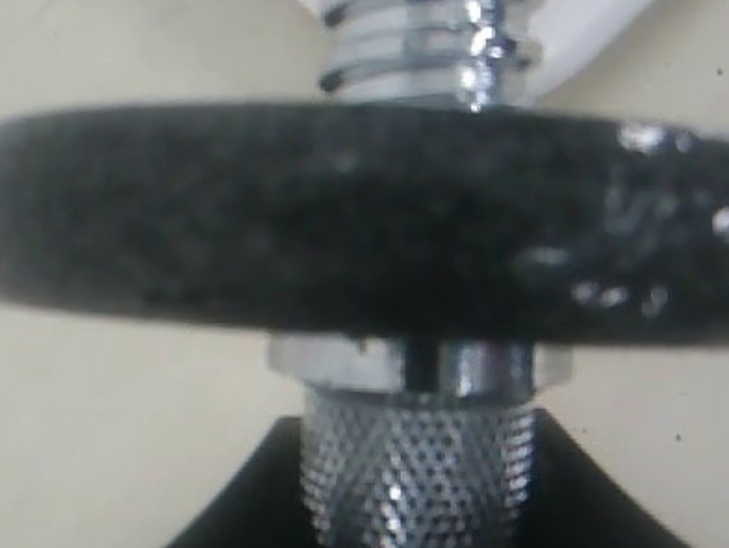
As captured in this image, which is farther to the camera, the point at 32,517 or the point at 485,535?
the point at 32,517

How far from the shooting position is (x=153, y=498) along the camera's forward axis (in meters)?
0.208

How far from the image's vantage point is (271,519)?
0.092 meters

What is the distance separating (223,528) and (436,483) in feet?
0.071

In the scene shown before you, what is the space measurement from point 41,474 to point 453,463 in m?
0.155

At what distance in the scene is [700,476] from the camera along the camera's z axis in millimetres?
176

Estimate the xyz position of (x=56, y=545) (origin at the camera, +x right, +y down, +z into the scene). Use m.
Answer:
(-0.071, 0.062, 0.213)

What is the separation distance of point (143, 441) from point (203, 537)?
4.94 inches

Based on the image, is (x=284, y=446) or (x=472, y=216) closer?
(x=472, y=216)

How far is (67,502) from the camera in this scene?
0.702 ft

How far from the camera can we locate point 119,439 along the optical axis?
0.693 ft

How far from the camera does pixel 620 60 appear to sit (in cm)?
19.3

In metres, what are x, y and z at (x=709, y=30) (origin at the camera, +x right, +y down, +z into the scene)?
(0.072, -0.050, 0.189)

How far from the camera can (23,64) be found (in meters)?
0.227

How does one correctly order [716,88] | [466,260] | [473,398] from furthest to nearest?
1. [716,88]
2. [473,398]
3. [466,260]

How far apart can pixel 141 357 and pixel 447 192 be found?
0.518ft

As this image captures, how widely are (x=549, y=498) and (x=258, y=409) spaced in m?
0.116

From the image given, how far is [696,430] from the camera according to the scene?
0.586 ft

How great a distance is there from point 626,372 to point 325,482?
106 millimetres

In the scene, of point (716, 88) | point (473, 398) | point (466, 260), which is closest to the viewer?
point (466, 260)

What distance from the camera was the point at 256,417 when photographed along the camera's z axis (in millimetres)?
202

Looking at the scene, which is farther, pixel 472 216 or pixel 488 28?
pixel 488 28

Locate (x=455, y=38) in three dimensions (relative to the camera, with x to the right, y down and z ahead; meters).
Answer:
(0.009, -0.023, 0.091)
